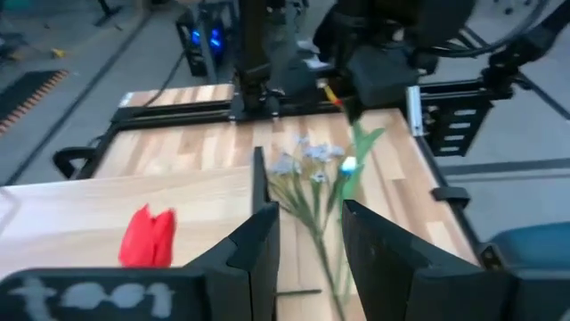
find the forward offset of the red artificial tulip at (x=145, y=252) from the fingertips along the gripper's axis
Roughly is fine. 2 in more.
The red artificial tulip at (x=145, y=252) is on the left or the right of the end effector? Should be left.
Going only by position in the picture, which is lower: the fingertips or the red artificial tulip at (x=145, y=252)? The red artificial tulip at (x=145, y=252) is lower in the picture.
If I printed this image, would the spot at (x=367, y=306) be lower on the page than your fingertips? Yes.
